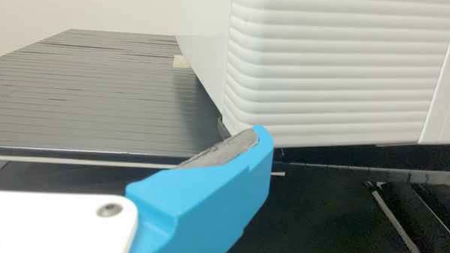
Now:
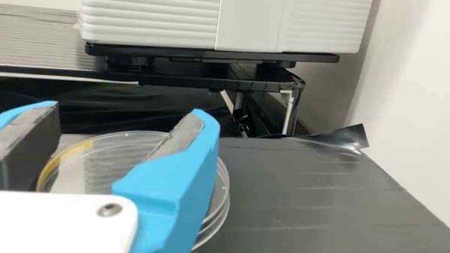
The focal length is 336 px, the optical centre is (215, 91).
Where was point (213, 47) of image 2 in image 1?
[415, 141]
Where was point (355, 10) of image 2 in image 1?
out of view
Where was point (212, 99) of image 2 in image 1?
hidden
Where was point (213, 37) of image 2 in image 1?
[418, 132]
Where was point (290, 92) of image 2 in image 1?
out of view
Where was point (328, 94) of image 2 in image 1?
out of view
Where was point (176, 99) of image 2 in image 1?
hidden
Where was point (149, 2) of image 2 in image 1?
[333, 88]
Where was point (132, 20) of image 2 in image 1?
[307, 115]
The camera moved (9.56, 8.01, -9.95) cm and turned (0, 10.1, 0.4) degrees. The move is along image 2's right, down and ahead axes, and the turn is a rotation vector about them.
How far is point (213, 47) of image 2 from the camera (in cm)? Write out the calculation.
Same point in image 1: (415, 141)
Lens distortion: small
Corrected for the turn = (415, 141) rotated by (0, -10.1, -0.4) degrees = (342, 136)
Shift in x = 342 - 213 = 129 px
Pixels from centre = 342 - 215 = 127 px
Depth = (focal length × move right - pixels from centre × move ahead) / shift = (336 × 9.56 - 127 × (-9.95)) / 129 = (3212.16 - (-1263.65)) / 129 = 4475.81 / 129 = 34.7 cm
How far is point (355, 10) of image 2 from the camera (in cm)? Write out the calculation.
Same point in image 1: out of view, so can't triangulate
Depth by eye ≈ 39.9 cm
